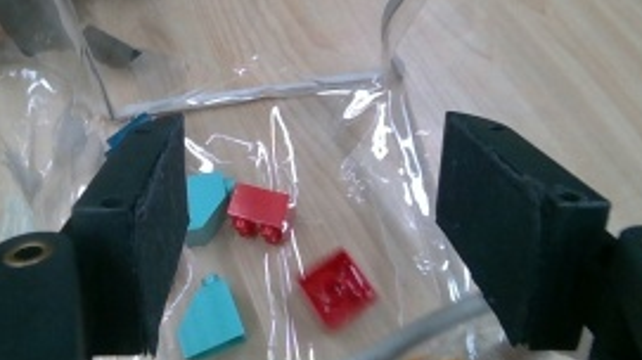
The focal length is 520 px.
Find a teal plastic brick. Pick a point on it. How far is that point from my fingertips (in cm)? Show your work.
Where the fingertips would meet: pixel (309, 143), depth ≈ 11.2 cm
Teal plastic brick: pixel (212, 332), depth ≈ 25.0 cm
Forward = object depth - fingertip depth = 25.0 - 11.2 = 13.8 cm
Right of the fingertips ≈ -3.7 cm
Down from the fingertips ≈ 10.0 cm
Straight-line distance = √(forward² + right² + down²) = √(13.8² + (-3.7)² + 10.0²) = 17.4 cm
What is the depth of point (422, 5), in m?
0.388
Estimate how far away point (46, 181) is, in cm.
32.3
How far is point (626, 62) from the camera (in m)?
0.361
